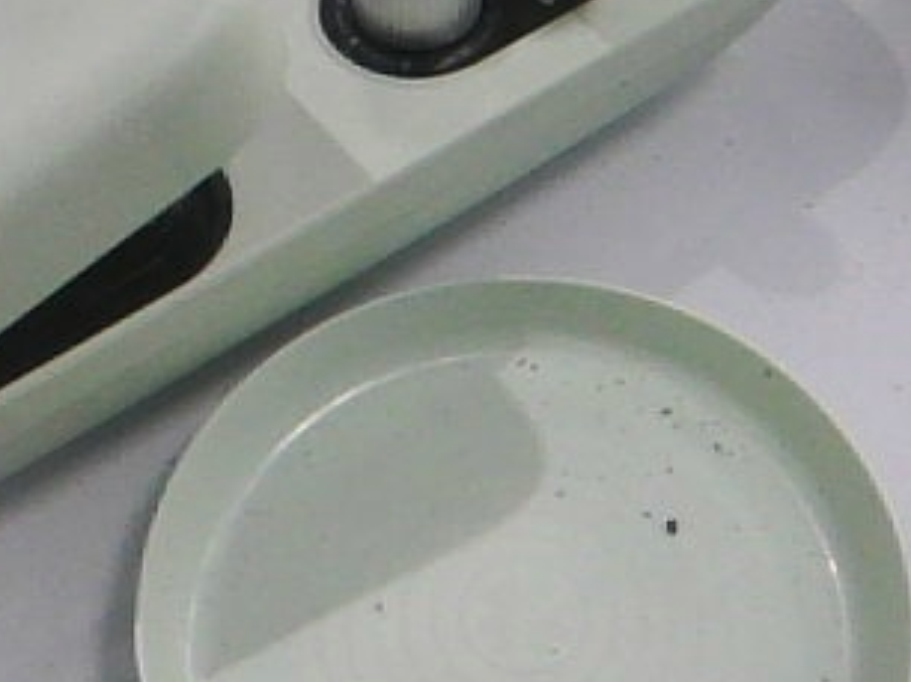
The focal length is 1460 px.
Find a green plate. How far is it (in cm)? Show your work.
Position in the image: (498, 510)
Edges: (156, 516), (909, 636)
Size in the image = sqrt((909 - 156)**2 + (636 - 516)**2) = 763 px
Real size ~ 18.4 cm
Distance = focal length * real size / size in the image = 1460 * 18.4 / 763 = 35.2 cm
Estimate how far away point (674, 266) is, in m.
0.423
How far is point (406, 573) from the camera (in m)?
0.367
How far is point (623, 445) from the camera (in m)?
0.387
